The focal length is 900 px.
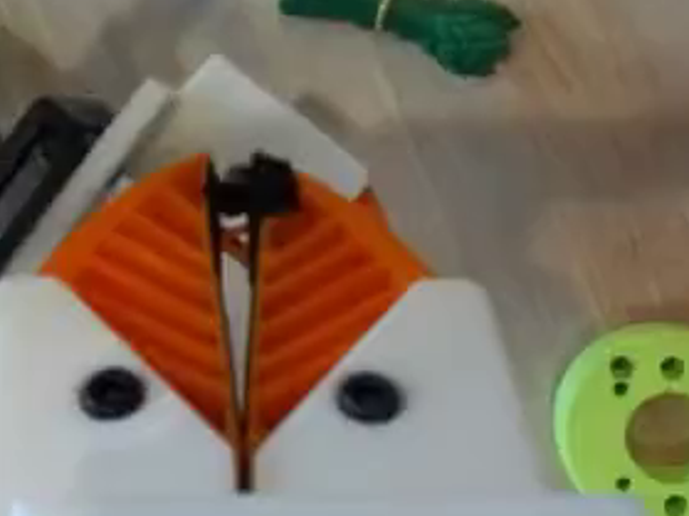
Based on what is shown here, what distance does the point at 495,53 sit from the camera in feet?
1.272

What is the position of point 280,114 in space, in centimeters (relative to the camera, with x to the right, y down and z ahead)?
(-1.7, -3.7, 23.2)

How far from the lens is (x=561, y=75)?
410mm

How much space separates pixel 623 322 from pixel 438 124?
0.385 ft

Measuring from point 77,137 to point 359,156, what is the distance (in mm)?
209

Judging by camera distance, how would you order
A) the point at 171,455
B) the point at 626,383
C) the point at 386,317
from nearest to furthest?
the point at 171,455 < the point at 386,317 < the point at 626,383

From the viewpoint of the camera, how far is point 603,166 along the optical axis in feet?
1.355

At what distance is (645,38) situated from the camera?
1.336 ft

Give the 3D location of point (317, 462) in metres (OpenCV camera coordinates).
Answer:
(-0.004, 0.027, 0.121)

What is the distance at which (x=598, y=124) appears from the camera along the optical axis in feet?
1.349

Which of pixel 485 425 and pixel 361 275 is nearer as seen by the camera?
pixel 485 425

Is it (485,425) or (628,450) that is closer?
(485,425)

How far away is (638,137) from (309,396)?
12.53 inches

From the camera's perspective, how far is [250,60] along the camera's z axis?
41.4 centimetres

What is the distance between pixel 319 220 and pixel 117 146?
0.078 metres

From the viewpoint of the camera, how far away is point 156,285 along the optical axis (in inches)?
5.90

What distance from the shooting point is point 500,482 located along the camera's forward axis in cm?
12.3

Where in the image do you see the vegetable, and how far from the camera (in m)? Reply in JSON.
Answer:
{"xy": [396, 6], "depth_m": 0.385}
